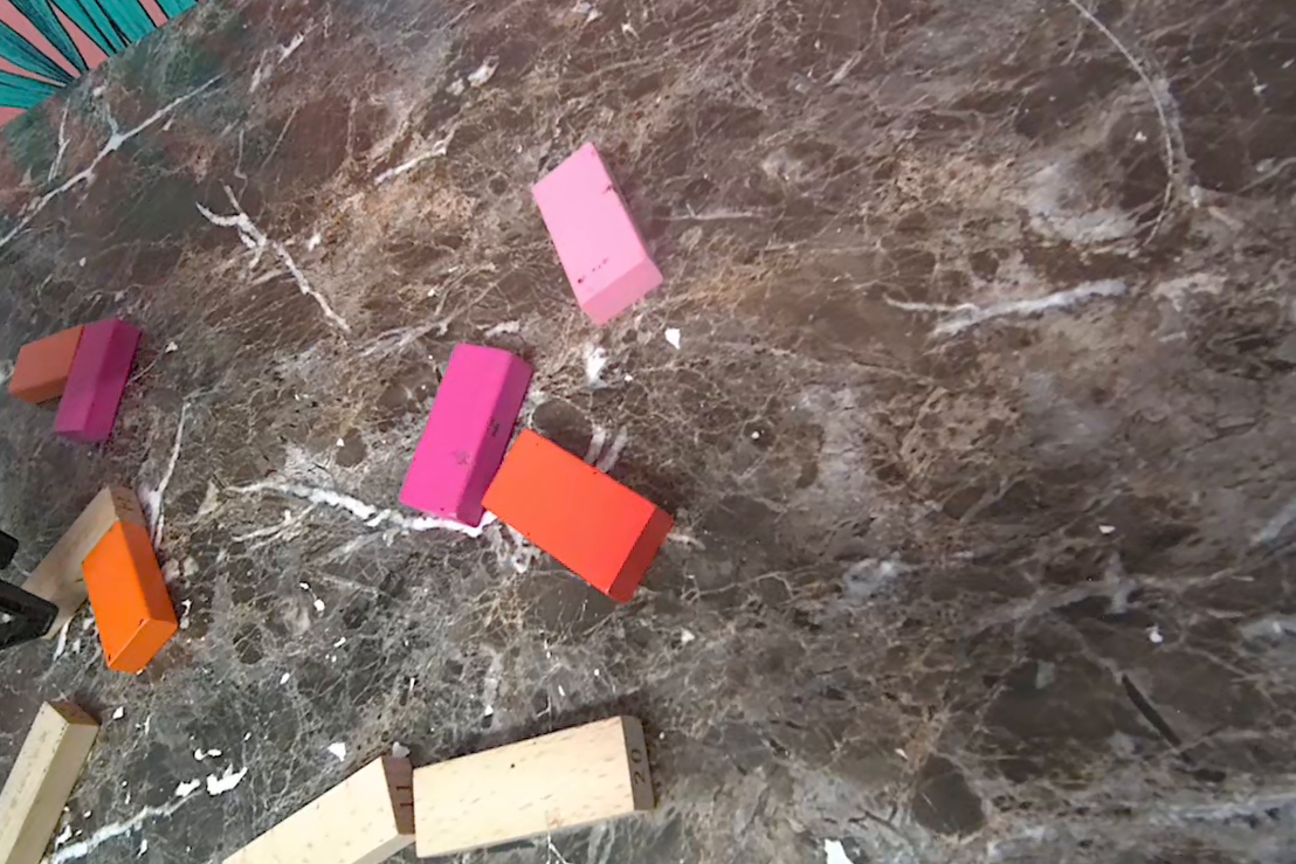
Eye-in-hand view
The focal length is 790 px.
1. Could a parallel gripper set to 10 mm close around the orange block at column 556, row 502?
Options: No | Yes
No
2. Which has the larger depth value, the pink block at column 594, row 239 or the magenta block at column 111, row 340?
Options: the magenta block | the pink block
the magenta block
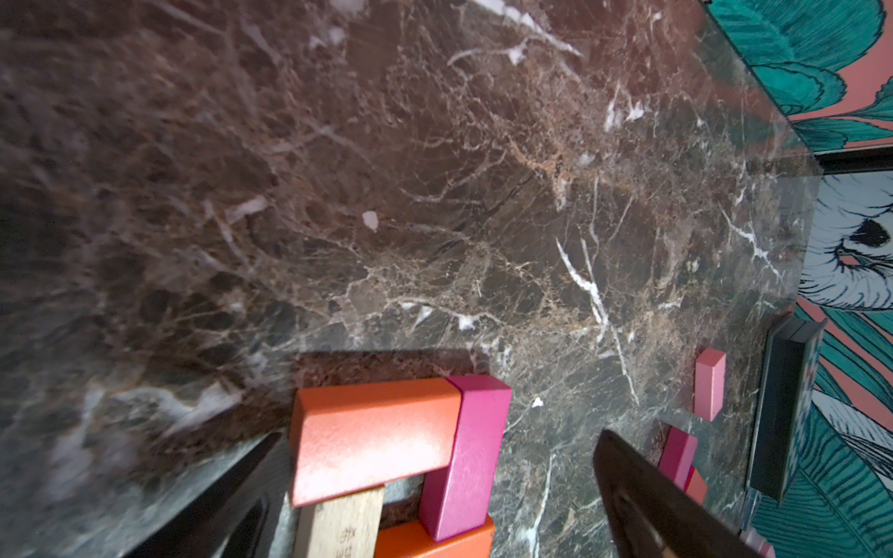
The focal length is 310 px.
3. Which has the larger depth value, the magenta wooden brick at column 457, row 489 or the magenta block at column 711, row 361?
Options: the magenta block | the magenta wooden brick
the magenta block
